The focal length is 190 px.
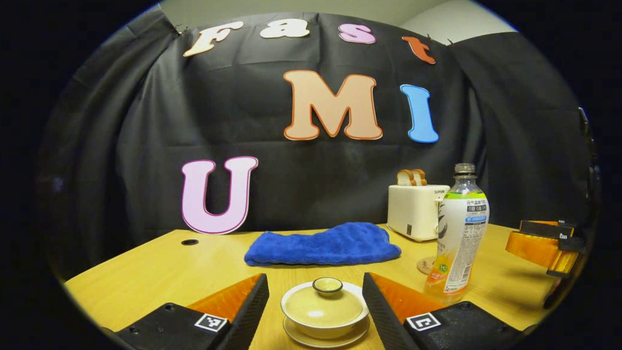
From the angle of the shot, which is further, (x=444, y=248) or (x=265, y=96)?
(x=265, y=96)

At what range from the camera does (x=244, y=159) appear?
25.13 inches

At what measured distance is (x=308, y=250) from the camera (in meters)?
0.361

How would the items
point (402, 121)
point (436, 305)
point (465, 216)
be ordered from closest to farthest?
1. point (436, 305)
2. point (465, 216)
3. point (402, 121)

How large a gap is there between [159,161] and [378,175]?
0.838 meters

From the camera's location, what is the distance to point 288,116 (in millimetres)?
665

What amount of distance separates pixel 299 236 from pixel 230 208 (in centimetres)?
29.2

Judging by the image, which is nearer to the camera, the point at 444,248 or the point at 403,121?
the point at 444,248

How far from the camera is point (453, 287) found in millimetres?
137

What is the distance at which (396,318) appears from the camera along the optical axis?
0.063m

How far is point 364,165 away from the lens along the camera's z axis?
0.686 metres

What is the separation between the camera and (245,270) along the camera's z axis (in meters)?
0.306

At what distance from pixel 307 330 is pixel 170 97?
0.918 meters

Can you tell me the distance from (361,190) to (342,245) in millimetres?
343

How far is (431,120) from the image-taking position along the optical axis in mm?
712

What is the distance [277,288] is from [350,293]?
16.0 centimetres

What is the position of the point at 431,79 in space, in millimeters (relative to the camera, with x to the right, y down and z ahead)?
(630, -602, 750)

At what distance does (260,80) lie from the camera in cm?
65.2

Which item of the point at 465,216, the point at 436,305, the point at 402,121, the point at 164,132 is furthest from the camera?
the point at 402,121

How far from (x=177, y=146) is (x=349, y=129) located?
64.9cm

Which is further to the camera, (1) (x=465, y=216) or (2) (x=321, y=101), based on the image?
(2) (x=321, y=101)

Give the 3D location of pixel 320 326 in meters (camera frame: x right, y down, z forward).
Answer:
(0.007, 0.131, 0.102)

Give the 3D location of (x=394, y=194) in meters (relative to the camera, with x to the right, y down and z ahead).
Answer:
(0.269, 0.068, 0.571)
